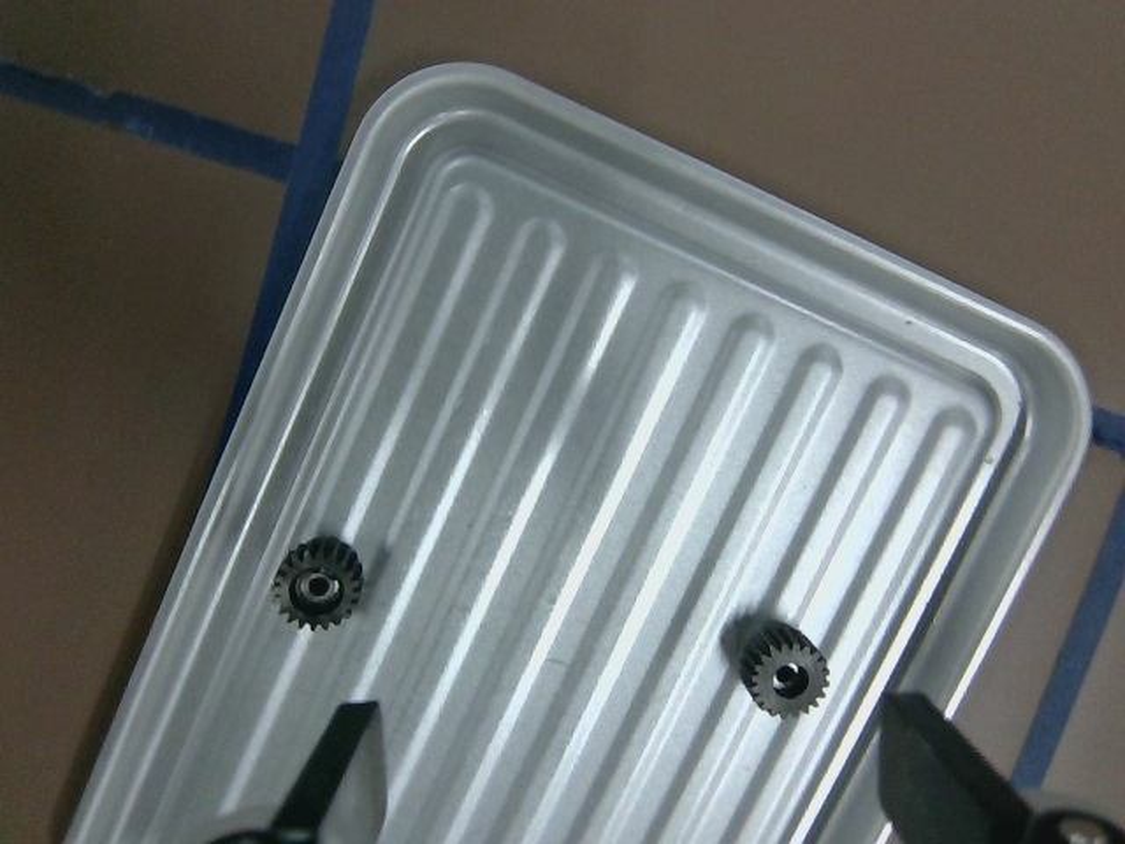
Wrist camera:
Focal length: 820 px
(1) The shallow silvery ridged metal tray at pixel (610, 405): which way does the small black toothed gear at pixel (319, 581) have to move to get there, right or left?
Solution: Right
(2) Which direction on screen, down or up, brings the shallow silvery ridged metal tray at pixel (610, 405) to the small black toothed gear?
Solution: Down
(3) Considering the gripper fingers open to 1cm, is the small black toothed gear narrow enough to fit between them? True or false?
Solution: False
